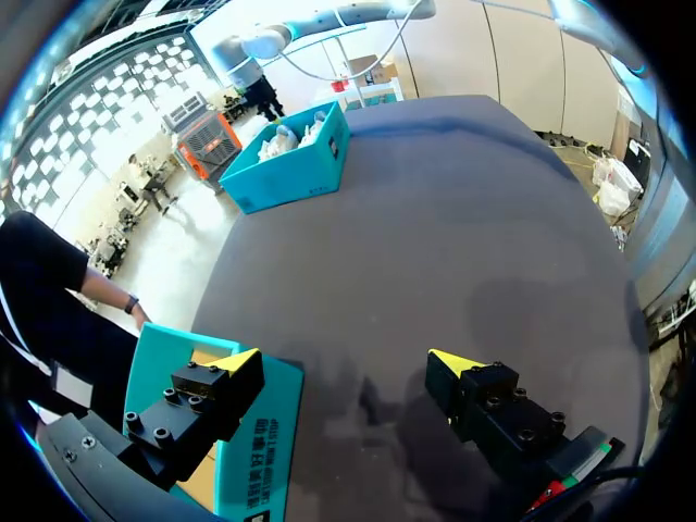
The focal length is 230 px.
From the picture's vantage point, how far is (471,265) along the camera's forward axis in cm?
32.4

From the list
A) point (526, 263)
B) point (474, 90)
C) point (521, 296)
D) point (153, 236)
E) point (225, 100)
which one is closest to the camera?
point (521, 296)

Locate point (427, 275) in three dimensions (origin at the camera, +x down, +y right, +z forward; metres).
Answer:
(0.014, 0.128, 0.343)

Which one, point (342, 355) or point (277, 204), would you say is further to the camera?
point (277, 204)

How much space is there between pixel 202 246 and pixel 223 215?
0.461 meters

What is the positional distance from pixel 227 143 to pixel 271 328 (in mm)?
3222

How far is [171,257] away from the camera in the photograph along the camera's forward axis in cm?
253.3

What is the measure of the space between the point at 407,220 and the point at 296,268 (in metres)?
0.232

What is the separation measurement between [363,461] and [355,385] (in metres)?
0.113

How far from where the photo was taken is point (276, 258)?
0.478m

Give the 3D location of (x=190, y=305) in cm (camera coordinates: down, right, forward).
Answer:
(36.0, -144.7, 178.2)

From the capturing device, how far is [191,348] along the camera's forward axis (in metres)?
0.394

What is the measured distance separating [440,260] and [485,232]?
0.104 m

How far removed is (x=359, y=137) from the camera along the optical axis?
0.692 meters

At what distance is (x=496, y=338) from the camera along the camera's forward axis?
0.252m

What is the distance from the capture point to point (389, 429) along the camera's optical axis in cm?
23.7

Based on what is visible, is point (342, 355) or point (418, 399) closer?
point (418, 399)

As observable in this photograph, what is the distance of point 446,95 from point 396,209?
2108 mm

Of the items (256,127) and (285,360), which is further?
(256,127)

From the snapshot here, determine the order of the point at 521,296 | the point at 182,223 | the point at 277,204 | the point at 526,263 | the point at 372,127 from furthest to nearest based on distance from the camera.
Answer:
the point at 182,223 > the point at 372,127 > the point at 277,204 > the point at 526,263 > the point at 521,296

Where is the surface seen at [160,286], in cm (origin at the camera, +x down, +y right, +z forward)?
(25.6, -237.8, 224.5)

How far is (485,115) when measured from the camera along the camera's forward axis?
574mm

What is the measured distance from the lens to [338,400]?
0.916 feet
